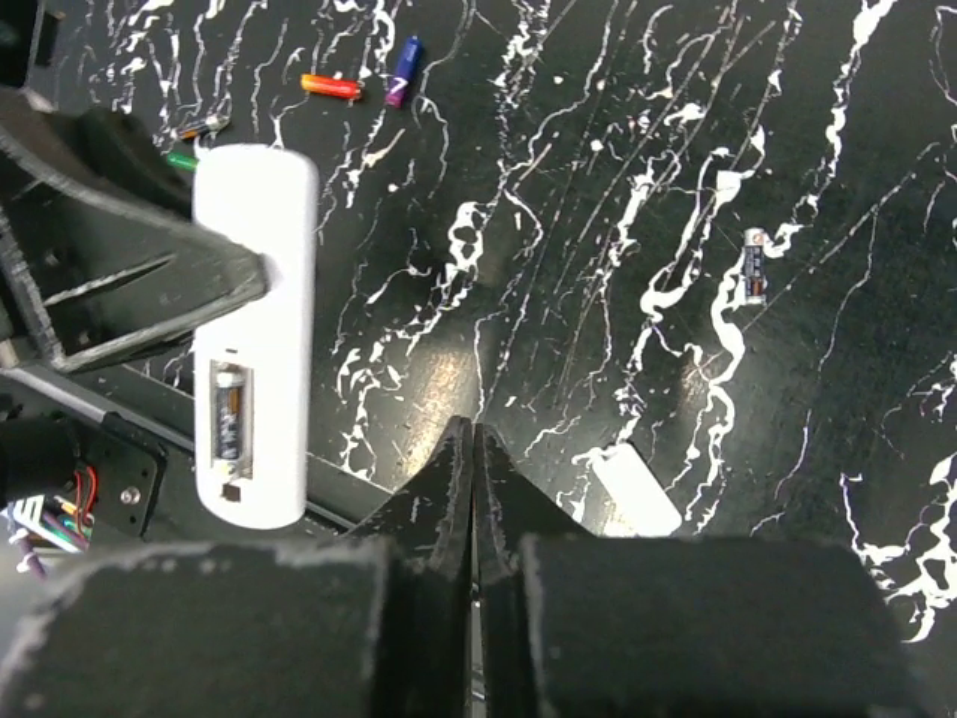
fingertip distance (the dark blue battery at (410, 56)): 12.7 inches
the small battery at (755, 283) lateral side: Right
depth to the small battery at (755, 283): 12.9 inches
